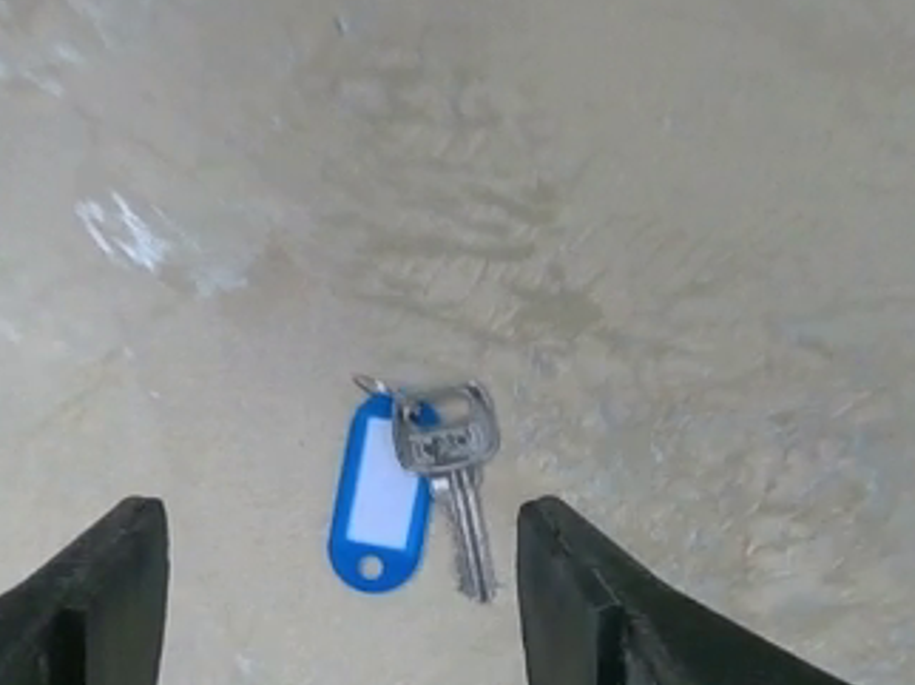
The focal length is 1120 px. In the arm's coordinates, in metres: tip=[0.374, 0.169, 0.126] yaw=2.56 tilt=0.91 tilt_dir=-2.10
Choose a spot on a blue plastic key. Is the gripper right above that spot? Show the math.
Blue plastic key: pixel (379, 513)
Spot straight below the gripper: (382, 472)
Offset right in the image ≈ -0.001 m
Offset up in the image ≈ -0.009 m
Image right, in the arm's axes = (cos(yaw), sin(yaw)) = (cos(2.56), sin(2.56)) = (-0.836, 0.549)
Image up, in the arm's axes = (-sin(yaw), cos(yaw)) = (-0.549, -0.836)
Move = offset right × image right + offset up × image up = -0.001 × (-0.836, 0.549) + (-0.009) × (-0.549, -0.836) = (0.006, 0.007) m
Goal = tip + move = (0.374, 0.169) + (0.006, 0.007) = (0.380, 0.176) m
Length of the move = √(0.006² + 0.007²) = 0.009 m
Lined up (within 0.02 m)? 0.009 < 0.02, so yes
